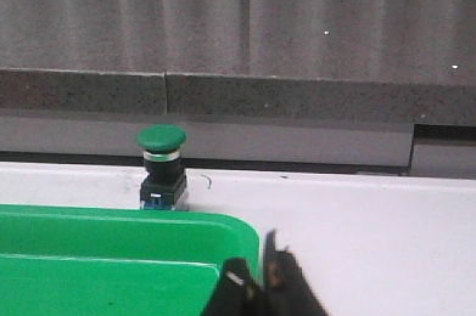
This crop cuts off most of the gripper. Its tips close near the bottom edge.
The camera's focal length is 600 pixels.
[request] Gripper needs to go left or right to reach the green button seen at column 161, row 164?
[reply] Left.
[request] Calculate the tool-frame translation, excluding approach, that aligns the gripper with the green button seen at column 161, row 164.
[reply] 2.8 in left; 4.1 in down.
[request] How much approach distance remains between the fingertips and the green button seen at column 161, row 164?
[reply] Approximately 12.4 in.
